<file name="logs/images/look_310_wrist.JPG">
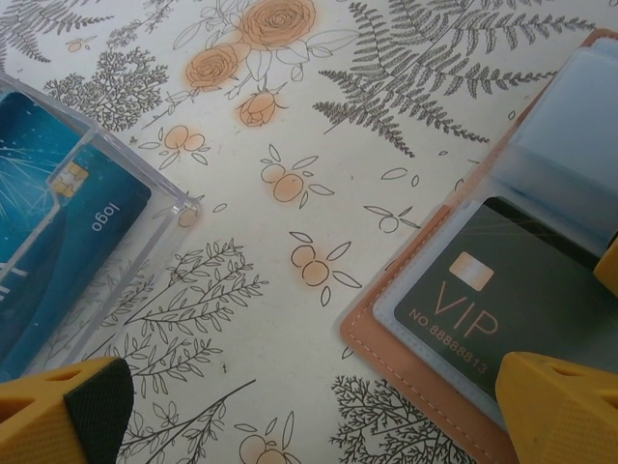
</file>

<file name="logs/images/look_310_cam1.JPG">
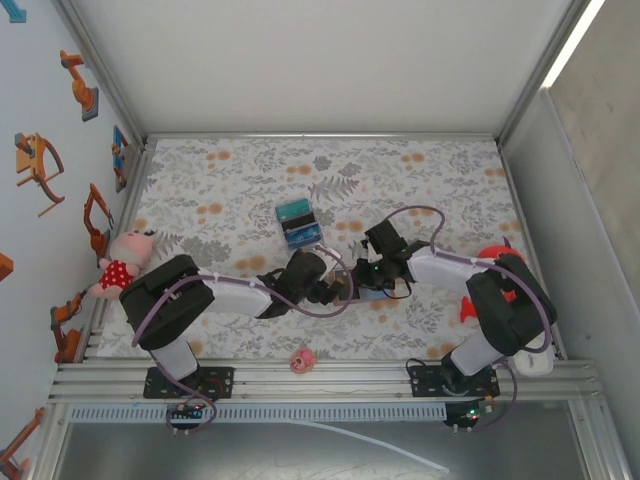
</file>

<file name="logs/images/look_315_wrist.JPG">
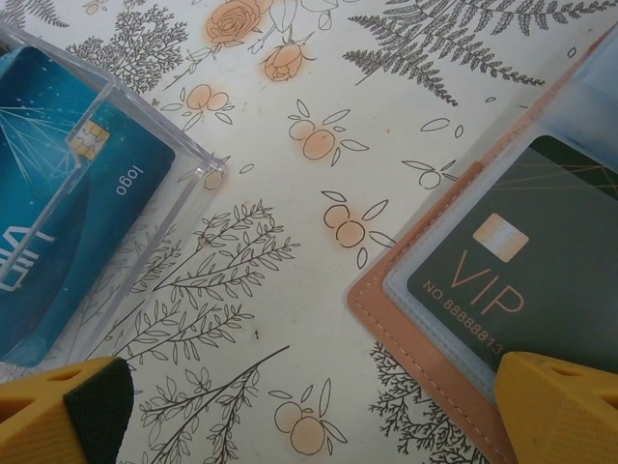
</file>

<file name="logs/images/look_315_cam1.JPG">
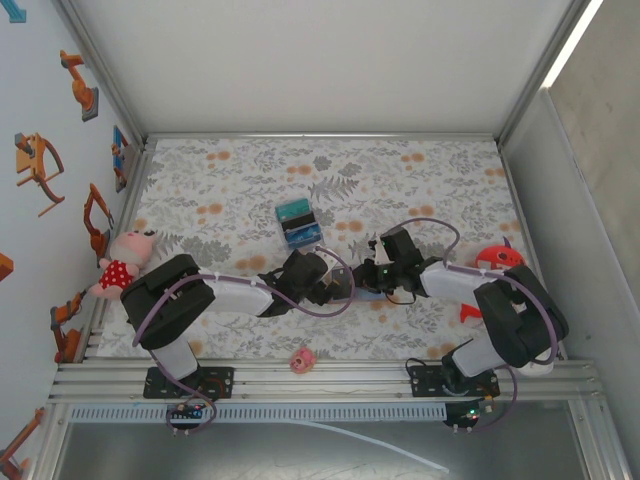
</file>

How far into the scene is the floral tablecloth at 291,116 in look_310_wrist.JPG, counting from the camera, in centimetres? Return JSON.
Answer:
{"answer_cm": 16.5}
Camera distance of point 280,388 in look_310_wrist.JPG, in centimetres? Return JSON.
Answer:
{"answer_cm": 12.1}
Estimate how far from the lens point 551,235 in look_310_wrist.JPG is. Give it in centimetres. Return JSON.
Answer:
{"answer_cm": 11.6}
